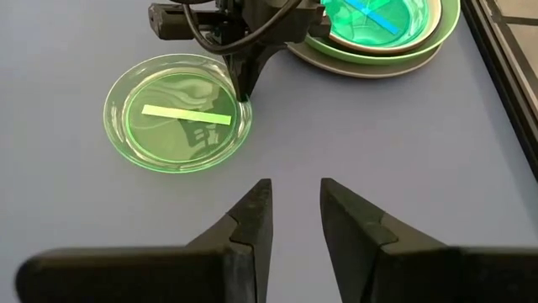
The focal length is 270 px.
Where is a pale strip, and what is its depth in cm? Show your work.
Location: (186, 114)
Endpoints: (143, 109), (230, 120)
Apparent size = sqrt((230 - 143)**2 + (120 - 109)**2) = 88 px
Real size ~ 10.0 cm
Distance from the camera = focal length * real size / apparent size = 270 * 10.0 / 88 = 30.7 cm
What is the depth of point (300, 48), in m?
0.350
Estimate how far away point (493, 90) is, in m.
0.361
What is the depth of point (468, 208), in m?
0.287
